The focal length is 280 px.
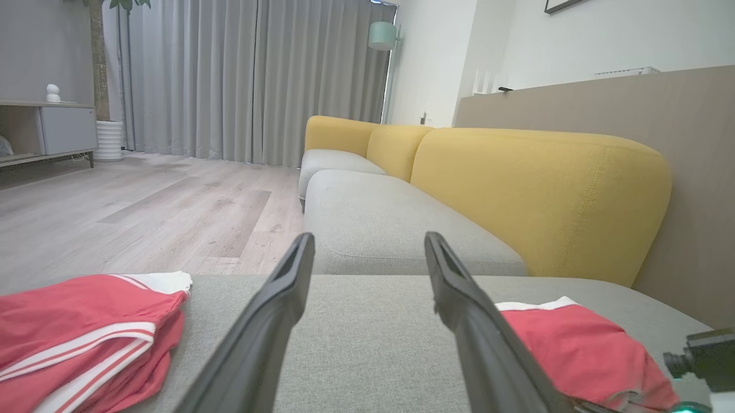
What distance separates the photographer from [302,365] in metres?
0.254

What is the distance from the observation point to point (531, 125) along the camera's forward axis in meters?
1.234

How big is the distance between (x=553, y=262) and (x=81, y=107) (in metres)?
3.044

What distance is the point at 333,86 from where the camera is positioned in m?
3.364

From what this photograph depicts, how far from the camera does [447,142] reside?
1.345 metres

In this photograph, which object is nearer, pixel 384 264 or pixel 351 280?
pixel 351 280

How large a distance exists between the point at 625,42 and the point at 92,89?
3775 millimetres

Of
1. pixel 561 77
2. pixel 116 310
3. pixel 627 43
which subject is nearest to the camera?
pixel 116 310

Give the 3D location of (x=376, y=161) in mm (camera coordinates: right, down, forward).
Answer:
(81, -487, 2356)

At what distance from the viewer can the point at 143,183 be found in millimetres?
2008

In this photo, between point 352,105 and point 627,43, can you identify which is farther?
point 352,105

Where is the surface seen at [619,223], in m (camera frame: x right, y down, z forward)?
(0.625, 0.011, 0.674)

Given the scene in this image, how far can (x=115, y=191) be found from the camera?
1.747 meters

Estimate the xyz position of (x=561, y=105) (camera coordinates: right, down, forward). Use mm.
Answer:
(773, -453, 1091)

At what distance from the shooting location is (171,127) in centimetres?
311.1

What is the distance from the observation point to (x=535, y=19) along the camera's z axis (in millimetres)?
1562

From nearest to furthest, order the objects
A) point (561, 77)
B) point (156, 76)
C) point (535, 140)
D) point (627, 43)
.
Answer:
point (535, 140) → point (627, 43) → point (561, 77) → point (156, 76)

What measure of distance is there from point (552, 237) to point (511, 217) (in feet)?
0.495

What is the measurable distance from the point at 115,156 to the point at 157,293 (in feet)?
10.315

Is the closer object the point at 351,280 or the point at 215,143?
the point at 351,280

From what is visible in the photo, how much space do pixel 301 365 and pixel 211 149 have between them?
3.627 meters

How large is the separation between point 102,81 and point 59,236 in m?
2.028

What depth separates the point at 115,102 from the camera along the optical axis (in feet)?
9.350
